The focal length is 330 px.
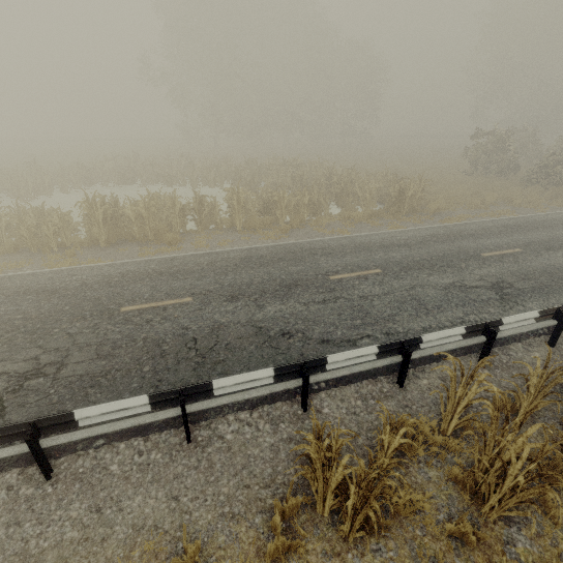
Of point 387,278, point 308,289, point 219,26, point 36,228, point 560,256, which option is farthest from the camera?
point 219,26

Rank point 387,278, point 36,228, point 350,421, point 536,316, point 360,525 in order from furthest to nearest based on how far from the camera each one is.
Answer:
point 36,228 > point 387,278 > point 536,316 > point 350,421 > point 360,525

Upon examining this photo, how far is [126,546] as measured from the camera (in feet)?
12.7

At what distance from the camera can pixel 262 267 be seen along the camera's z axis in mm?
10669

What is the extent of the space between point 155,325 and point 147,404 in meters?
3.02

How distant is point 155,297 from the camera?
8.80 metres

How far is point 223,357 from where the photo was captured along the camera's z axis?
676cm

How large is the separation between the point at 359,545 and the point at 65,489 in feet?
13.4

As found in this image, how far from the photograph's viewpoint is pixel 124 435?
17.0ft

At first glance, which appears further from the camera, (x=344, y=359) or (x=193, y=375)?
(x=193, y=375)

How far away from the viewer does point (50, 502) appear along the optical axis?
432 centimetres

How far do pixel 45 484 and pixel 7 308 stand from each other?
219 inches

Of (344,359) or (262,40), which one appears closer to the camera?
(344,359)

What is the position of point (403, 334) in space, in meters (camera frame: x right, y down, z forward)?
(2.78, 1.24, 7.64)

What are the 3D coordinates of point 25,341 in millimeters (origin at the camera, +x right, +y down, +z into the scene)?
(-5612, 1314, 7022)

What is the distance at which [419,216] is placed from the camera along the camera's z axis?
55.7 feet

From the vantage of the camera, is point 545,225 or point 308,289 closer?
point 308,289

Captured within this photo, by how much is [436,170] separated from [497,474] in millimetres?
29229

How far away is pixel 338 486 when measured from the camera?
3920 mm

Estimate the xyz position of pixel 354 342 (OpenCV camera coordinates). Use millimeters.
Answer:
(1609, 1359, 7348)

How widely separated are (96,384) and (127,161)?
24778mm

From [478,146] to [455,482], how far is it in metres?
26.7
